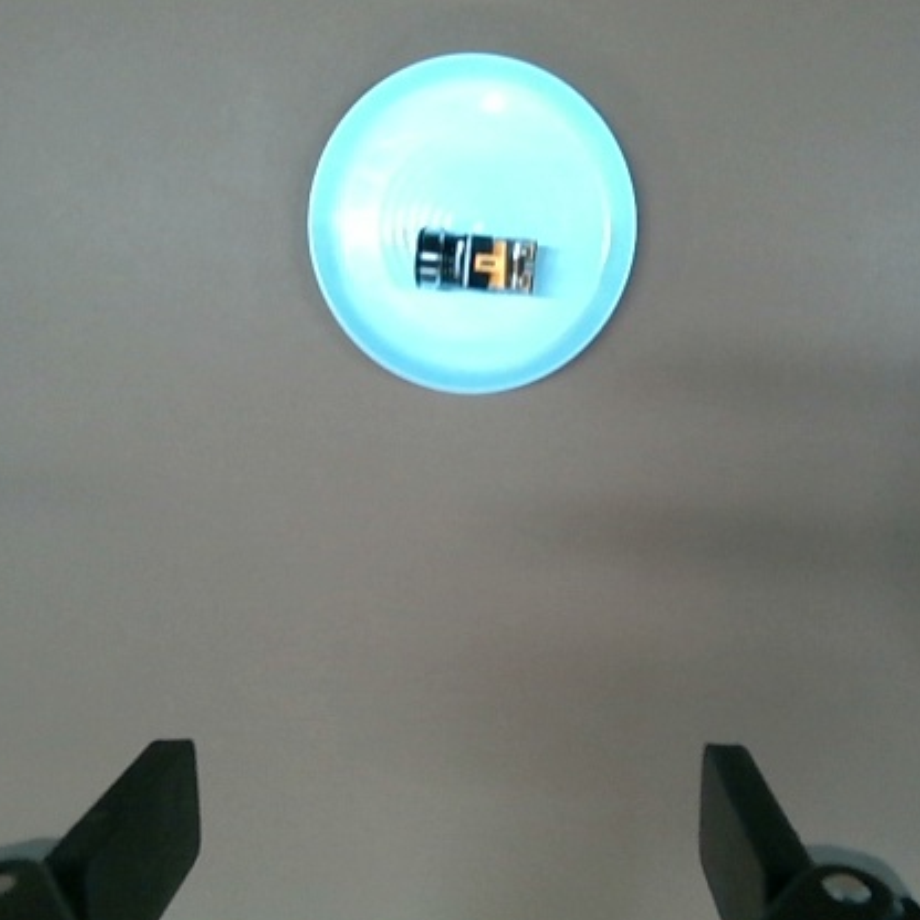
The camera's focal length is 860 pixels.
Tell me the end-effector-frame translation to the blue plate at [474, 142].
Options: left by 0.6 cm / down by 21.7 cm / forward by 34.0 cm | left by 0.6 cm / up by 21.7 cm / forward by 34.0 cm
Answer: left by 0.6 cm / up by 21.7 cm / forward by 34.0 cm
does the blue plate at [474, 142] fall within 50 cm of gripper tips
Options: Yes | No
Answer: Yes
